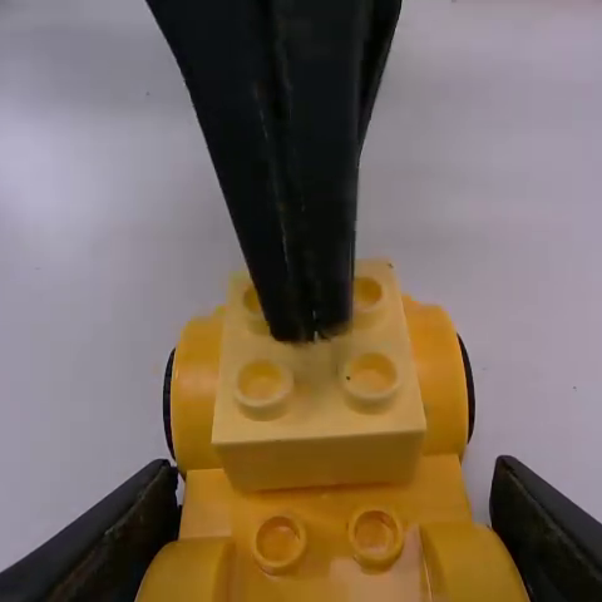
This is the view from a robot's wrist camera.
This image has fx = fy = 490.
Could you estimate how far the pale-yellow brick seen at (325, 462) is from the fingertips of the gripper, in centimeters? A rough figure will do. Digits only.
2
